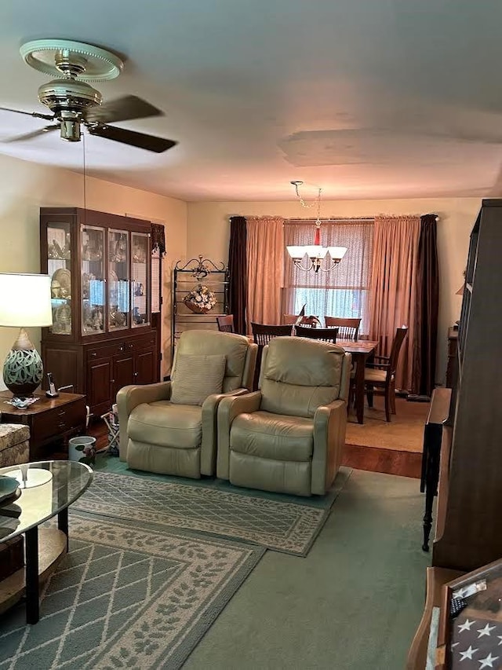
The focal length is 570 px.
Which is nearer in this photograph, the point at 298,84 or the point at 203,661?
the point at 203,661

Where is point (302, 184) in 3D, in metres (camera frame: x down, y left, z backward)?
(-1.52, -0.52, -5.74)

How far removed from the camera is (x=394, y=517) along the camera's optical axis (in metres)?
3.59

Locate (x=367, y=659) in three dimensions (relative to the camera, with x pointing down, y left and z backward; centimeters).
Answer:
(128, -46, -224)

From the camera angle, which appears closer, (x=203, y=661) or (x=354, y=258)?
(x=203, y=661)

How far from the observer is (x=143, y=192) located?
675 cm

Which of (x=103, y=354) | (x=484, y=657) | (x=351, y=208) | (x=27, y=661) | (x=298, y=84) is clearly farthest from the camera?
(x=351, y=208)

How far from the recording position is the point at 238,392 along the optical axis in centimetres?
434

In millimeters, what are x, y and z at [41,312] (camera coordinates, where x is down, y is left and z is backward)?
(-158, 1456, -3939)

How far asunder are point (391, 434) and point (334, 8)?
4169 millimetres

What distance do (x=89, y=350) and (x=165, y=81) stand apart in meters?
2.97

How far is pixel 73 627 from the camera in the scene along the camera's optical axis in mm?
2375

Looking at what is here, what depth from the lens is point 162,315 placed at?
746 centimetres

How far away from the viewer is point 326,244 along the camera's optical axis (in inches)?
287

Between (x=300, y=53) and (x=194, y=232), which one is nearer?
(x=300, y=53)

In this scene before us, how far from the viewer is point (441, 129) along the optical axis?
3447 millimetres

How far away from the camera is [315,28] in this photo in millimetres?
2074

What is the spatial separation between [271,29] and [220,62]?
1.38 ft

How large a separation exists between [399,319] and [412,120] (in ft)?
13.0

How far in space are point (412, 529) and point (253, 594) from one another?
1218 mm

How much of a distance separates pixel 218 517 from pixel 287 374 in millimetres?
1318

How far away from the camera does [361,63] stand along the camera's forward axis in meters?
2.42

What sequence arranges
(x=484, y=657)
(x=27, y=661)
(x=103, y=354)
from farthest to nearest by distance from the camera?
(x=103, y=354)
(x=27, y=661)
(x=484, y=657)
